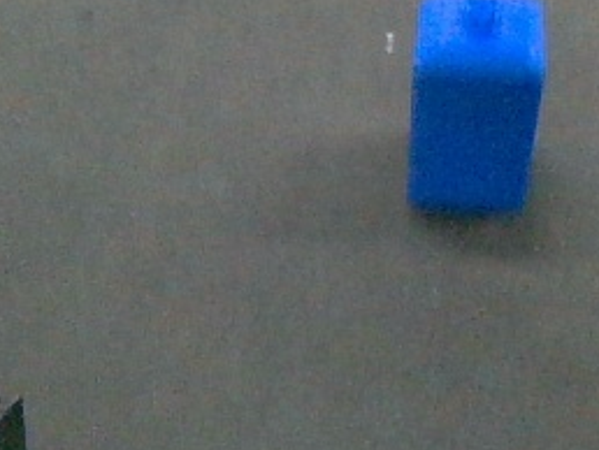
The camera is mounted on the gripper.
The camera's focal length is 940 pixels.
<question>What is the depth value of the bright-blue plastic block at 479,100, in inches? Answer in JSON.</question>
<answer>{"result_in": 12.5}</answer>
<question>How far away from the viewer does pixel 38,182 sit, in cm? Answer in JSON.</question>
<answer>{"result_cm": 38.9}</answer>
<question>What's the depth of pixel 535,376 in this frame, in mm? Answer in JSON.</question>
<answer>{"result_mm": 308}</answer>
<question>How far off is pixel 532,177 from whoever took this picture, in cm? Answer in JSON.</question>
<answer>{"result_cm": 37.0}</answer>
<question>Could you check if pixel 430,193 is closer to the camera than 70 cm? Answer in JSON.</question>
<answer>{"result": true}</answer>
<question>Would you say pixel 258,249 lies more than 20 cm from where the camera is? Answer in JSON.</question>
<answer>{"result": true}</answer>
